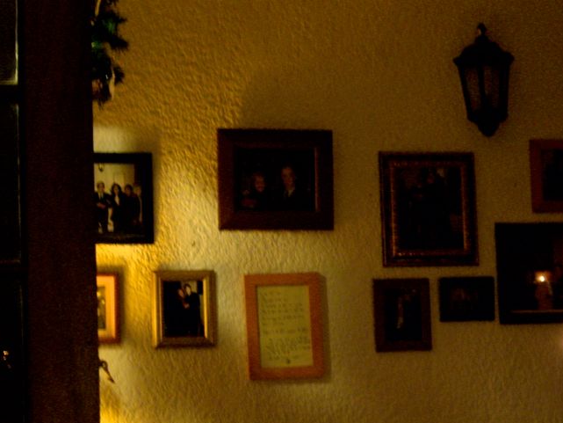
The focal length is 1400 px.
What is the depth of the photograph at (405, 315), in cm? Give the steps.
Endpoints: (402, 278), (402, 352)
Physical size ≈ 26.0 cm
Apparent size = 352 − 278 = 74 px
Depth = focal length × physical size / apparent size = 1400 × 26.0 / 74 = 491.9 cm
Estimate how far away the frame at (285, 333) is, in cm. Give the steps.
Endpoints: (285, 273), (285, 381)
Physical size ≈ 37.7 cm
Apparent size = 381 − 273 = 108 px
Depth = focal length × physical size / apparent size = 1400 × 37.7 / 108 = 488.7 cm
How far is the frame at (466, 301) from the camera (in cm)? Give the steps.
Endpoints: (438, 299), (495, 299)
Physical size ≈ 20.6 cm
Apparent size = 495 − 438 = 57 px
Depth = focal length × physical size / apparent size = 1400 × 20.6 / 57 = 506.0 cm
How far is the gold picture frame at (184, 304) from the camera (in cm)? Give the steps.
Endpoints: (184, 269), (184, 347)
Physical size ≈ 26.7 cm
Apparent size = 347 − 269 = 78 px
Depth = focal length × physical size / apparent size = 1400 × 26.7 / 78 = 479.2 cm
